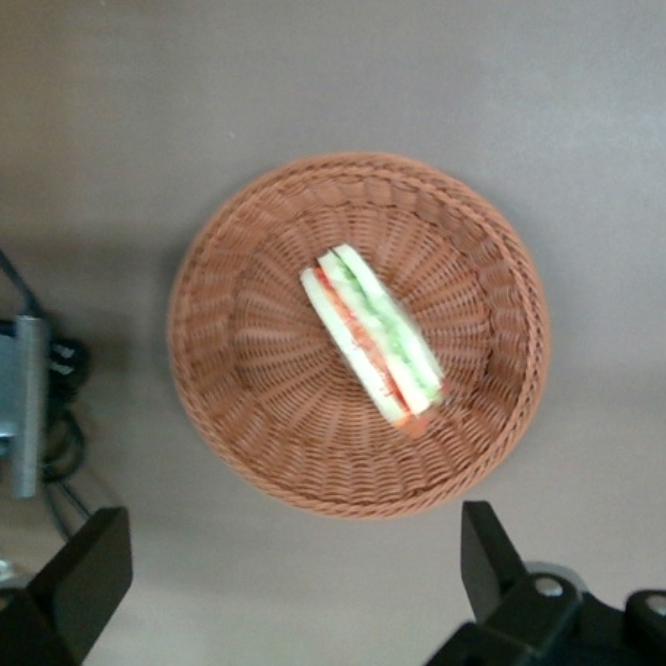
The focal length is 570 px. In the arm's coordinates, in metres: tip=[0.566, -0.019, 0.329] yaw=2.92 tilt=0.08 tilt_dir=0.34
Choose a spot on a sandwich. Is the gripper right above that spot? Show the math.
Sandwich: at (371, 338)
Where the gripper would land: (374, 328)
Gap right in the picture: about -0.002 m
Gap up in the picture: about -0.007 m
Picture right, in the arm's axes = (cos(yaw), sin(yaw)) = (cos(2.92), sin(2.92)) = (-0.976, 0.220)
Picture up, in the arm's axes = (-sin(yaw), cos(yaw)) = (-0.220, -0.976)
Move = gap right * picture right + gap up * picture up = -0.002 * (-0.976, 0.220) + (-0.007) * (-0.220, -0.976) = (0.003, 0.006) m
Goal = tip + move = (0.566, -0.019) + (0.003, 0.006) = (0.569, -0.013) m
Length of the move = sqrt(0.003^2 + 0.006^2) = 0.007 m
Lined up (within 0.02 m)? 0.007 < 0.02, so yes
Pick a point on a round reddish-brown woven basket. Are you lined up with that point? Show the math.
Round reddish-brown woven basket: at (237, 387)
Where the gripper would land: (374, 328)
Gap right in the picture: about -0.122 m
Gap up in the picture: about -0.068 m
Picture right, in the arm's axes = (cos(yaw), sin(yaw)) = (cos(2.92), sin(2.92)) = (-0.976, 0.220)
Picture up, in the arm's axes = (-sin(yaw), cos(yaw)) = (-0.220, -0.976)
Move = gap right * picture right + gap up * picture up = -0.122 * (-0.976, 0.220) + (-0.068) * (-0.220, -0.976) = (0.134, 0.040) m
Goal = tip + move = (0.566, -0.019) + (0.134, 0.040) = (0.700, 0.021) m
Length of the move = sqrt(0.134^2 + 0.040^2) = 0.140 m
Lined up (within 0.02 m)? 0.140 >= 0.02, so no
